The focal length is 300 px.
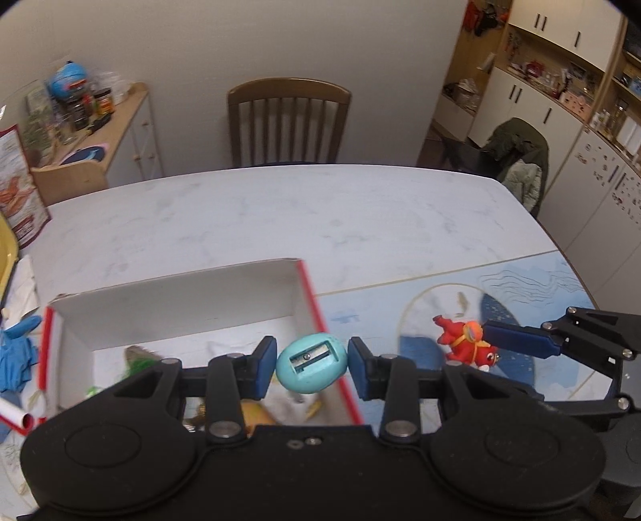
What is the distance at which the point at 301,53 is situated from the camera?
871 millimetres

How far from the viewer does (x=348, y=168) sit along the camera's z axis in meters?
0.584

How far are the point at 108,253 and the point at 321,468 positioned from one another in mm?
466

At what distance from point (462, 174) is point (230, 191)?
0.552m

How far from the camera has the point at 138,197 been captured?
0.464 meters

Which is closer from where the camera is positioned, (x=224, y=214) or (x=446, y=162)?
(x=224, y=214)

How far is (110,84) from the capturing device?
629mm

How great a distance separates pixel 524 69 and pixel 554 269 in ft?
7.860

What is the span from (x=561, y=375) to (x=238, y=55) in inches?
48.82

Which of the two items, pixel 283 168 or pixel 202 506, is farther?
pixel 283 168

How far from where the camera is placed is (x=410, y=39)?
888 millimetres

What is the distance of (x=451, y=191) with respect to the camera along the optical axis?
0.596 m

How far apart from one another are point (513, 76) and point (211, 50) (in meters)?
2.253

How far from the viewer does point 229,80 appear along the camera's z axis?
2.893 ft

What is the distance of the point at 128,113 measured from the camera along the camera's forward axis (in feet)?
2.120

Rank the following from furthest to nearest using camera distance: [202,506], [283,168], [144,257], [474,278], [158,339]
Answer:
[283,168] > [474,278] > [144,257] > [158,339] > [202,506]

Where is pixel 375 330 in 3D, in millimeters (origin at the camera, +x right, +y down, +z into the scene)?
(76, 72, 367)

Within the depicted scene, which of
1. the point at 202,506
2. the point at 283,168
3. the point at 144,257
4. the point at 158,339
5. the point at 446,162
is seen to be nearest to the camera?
the point at 202,506

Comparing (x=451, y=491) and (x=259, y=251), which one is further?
(x=259, y=251)

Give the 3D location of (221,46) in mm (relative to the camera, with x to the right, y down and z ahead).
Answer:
(-319, -776, 766)

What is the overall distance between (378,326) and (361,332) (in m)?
0.026

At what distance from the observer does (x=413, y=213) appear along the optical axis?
0.523 m

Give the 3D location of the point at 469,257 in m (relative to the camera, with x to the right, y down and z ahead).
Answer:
(0.270, -0.028, 0.474)
